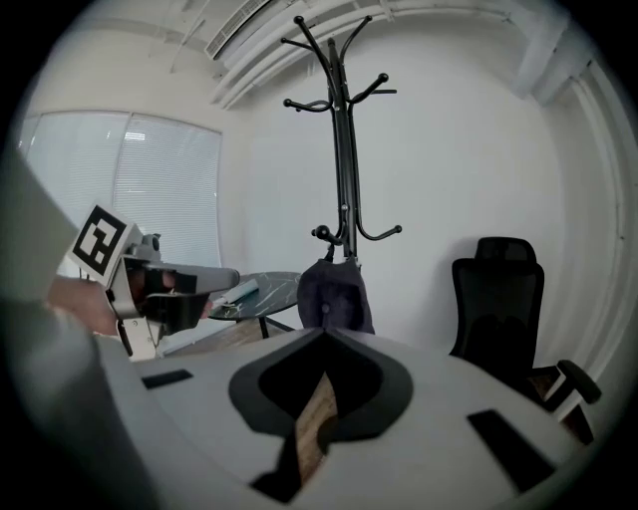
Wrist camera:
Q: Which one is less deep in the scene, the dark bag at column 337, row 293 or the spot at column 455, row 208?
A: the dark bag at column 337, row 293
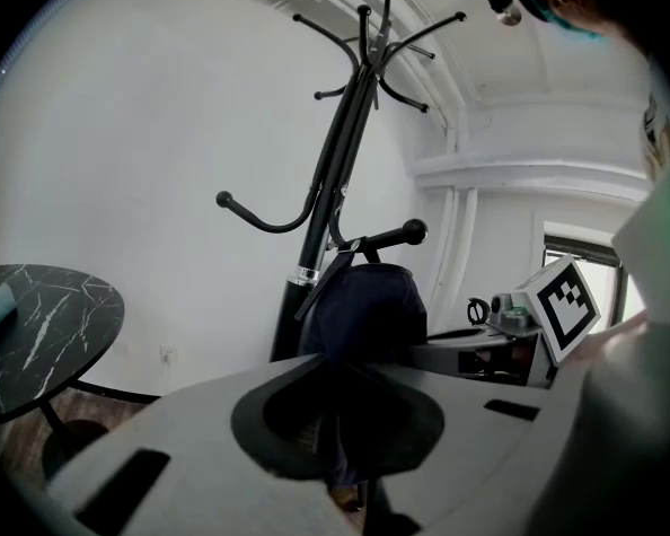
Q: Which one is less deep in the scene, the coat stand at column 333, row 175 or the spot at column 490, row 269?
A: the coat stand at column 333, row 175
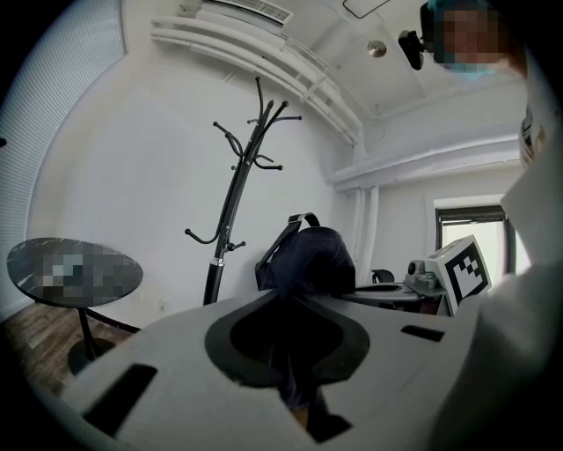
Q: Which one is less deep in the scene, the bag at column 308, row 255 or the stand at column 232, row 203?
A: the bag
